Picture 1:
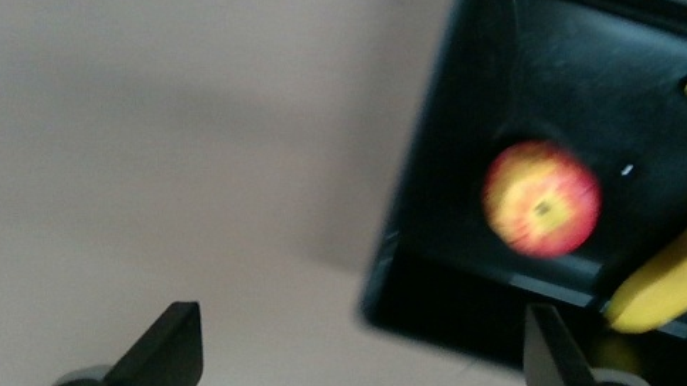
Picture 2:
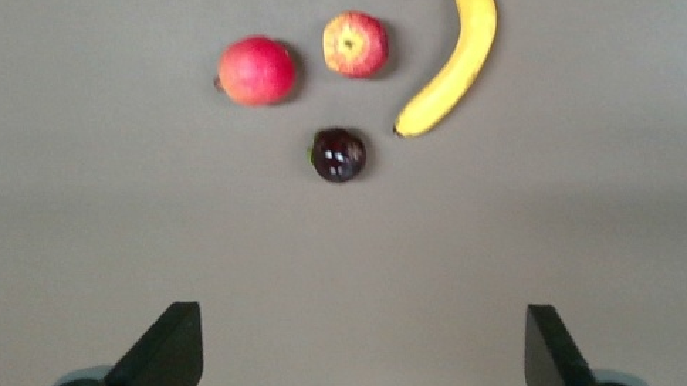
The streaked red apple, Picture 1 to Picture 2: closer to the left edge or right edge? Left edge
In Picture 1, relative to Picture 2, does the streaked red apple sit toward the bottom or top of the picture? Bottom
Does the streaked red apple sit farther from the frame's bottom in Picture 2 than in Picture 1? Yes
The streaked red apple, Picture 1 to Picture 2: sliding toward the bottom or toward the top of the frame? Toward the top
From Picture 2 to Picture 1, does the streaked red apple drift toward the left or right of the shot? Right
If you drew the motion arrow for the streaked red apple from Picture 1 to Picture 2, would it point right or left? Left
